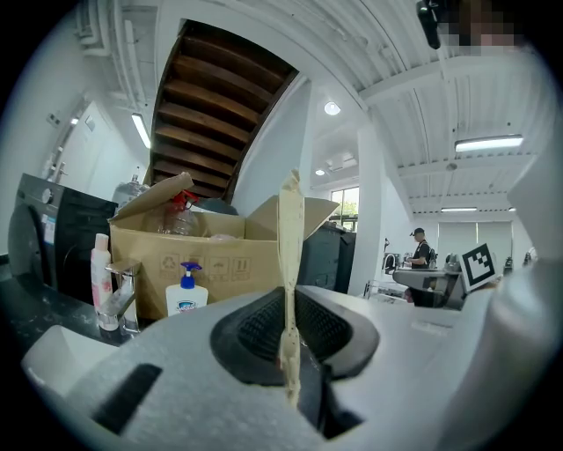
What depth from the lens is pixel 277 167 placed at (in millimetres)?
1027

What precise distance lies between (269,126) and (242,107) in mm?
441

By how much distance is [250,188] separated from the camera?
4.962 feet

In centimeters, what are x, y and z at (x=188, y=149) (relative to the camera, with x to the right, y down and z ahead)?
(-129.5, -101.0, 142.7)

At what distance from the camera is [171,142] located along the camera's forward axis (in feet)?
4.08

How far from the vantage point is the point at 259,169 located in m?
1.38

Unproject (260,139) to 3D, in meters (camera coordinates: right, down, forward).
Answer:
(-0.336, -1.196, 1.683)

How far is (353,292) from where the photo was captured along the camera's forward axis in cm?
114.3

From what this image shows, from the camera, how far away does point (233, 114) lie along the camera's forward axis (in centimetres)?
119.1

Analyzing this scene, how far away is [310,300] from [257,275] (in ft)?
1.02

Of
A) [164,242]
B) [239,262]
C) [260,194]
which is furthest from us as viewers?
[260,194]

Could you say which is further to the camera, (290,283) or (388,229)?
(388,229)

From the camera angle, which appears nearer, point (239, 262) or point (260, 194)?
point (239, 262)

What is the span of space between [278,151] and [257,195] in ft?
1.52

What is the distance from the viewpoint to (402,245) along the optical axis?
4.26 metres

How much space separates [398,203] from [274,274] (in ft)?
21.18

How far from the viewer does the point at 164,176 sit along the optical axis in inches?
60.93

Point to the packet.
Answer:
[291, 256]
